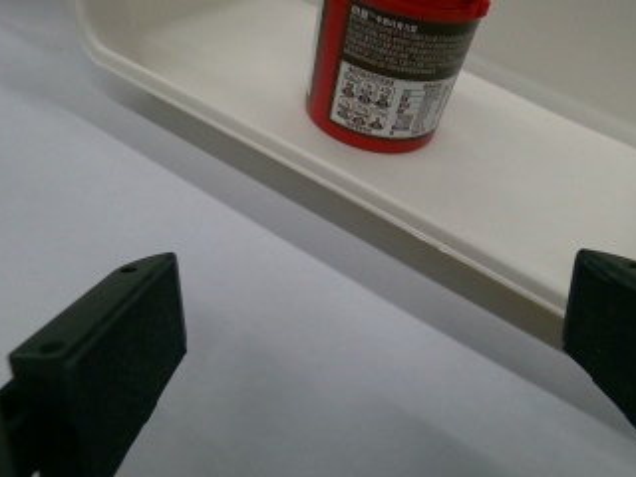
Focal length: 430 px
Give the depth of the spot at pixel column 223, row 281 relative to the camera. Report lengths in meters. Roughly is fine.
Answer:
0.14
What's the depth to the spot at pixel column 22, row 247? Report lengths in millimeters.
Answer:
133
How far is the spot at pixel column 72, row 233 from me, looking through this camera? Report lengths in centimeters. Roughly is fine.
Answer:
14
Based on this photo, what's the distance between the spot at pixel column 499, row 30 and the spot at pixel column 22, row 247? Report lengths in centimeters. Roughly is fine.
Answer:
28
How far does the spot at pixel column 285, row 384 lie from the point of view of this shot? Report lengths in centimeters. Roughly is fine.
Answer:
12
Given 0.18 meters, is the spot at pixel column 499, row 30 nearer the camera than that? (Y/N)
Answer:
N
